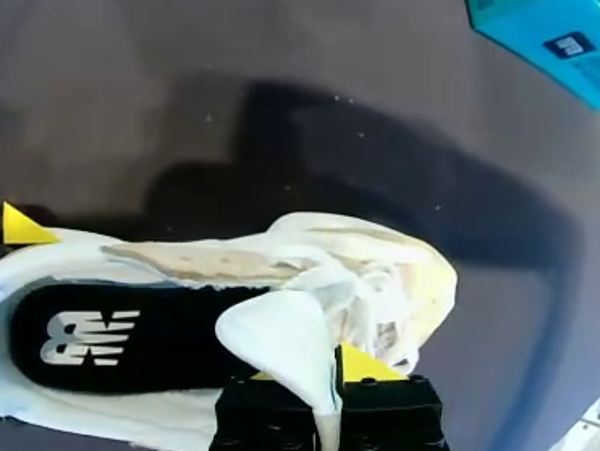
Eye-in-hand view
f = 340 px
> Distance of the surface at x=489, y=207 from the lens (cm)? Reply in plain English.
The surface at x=489, y=207 appears at a camera distance of 29.2 centimetres.
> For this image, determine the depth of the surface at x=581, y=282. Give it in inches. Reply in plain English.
From the lens, the surface at x=581, y=282 is about 15.1 inches away.
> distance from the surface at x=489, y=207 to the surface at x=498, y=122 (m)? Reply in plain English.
The real-world distance between the surface at x=489, y=207 and the surface at x=498, y=122 is approximately 0.094 metres.
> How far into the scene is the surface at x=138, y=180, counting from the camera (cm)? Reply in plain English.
The depth of the surface at x=138, y=180 is 18.9 centimetres.
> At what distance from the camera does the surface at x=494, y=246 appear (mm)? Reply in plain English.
Seen from the camera, the surface at x=494, y=246 lies at a depth of 295 millimetres.
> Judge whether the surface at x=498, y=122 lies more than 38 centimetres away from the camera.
Nope.
